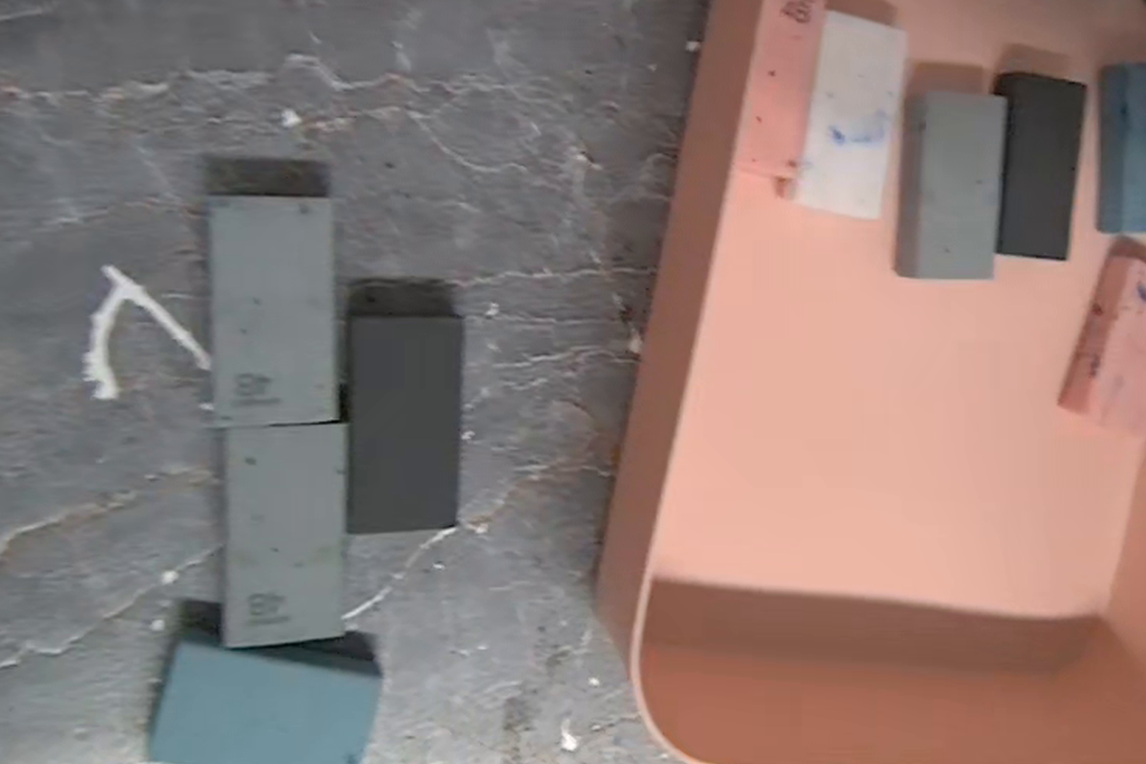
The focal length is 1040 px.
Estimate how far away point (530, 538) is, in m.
0.248
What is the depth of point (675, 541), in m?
0.258
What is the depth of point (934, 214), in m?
0.260
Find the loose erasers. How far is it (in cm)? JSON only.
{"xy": [267, 318], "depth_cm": 21.1}
